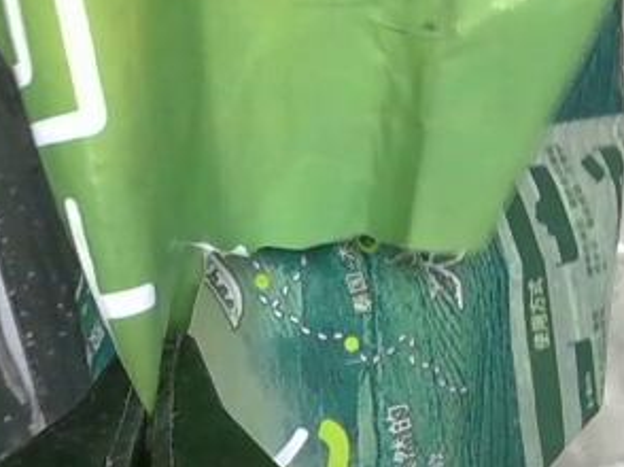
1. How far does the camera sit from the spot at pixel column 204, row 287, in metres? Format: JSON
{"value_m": 0.140}
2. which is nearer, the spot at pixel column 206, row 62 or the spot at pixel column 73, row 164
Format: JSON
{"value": "spot at pixel column 73, row 164"}
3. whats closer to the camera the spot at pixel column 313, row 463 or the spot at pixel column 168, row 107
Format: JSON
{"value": "spot at pixel column 168, row 107"}
